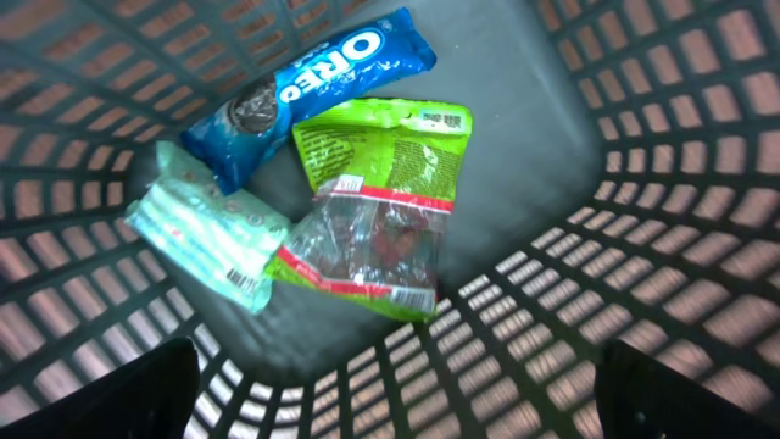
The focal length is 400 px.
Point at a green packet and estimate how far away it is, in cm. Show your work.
Pixel: (380, 145)
Edge pixels: (348, 298), (388, 100)
Size in pixels = √((388 − 348)² + (298 − 100)²) = 202 px
True size ≈ 15.7 cm
Depth = focal length × true size / size in pixels = 400 × 15.7 / 202 = 31.1 cm
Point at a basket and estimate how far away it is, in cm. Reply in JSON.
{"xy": [613, 244], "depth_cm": 26.5}
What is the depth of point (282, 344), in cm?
33.7
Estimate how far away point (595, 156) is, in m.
0.342
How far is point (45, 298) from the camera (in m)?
0.207
